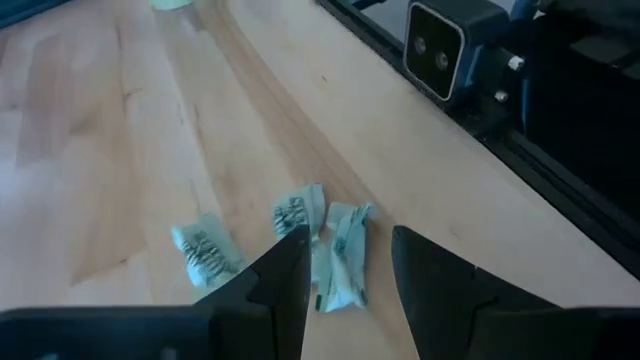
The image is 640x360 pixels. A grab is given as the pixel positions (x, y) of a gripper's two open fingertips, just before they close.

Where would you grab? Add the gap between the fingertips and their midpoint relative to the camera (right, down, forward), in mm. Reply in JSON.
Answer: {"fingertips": [[175, 222], [234, 292]], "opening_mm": 58, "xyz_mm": [-62, 37, 166]}

